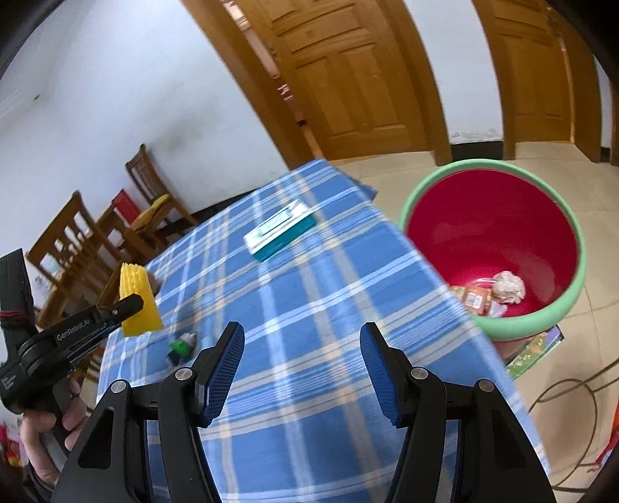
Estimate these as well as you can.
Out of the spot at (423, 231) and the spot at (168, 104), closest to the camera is the spot at (423, 231).
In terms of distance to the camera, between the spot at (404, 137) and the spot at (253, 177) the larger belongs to the spot at (253, 177).
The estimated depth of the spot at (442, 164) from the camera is 43.6 inches.
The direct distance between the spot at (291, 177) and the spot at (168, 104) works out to 56.3 inches.
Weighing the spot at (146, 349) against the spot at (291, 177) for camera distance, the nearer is the spot at (146, 349).
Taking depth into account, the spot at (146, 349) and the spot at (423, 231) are 17.1 inches apart.
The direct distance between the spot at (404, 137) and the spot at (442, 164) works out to 12.3 inches.
